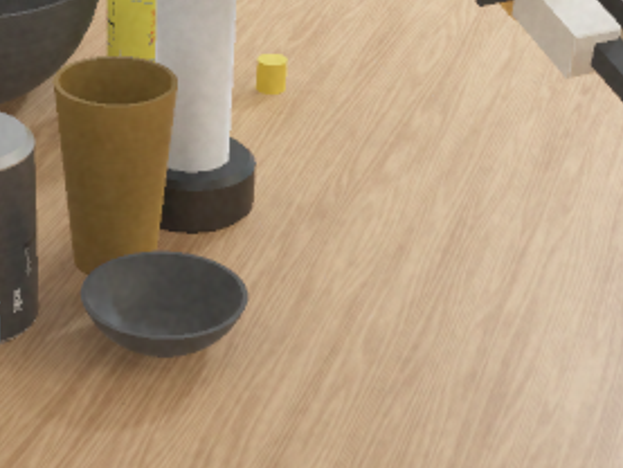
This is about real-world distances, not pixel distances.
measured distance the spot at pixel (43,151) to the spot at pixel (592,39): 41 centimetres
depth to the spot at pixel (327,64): 118 centimetres
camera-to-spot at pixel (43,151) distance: 103 centimetres
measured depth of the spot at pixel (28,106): 109 centimetres
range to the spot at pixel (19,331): 83 centimetres
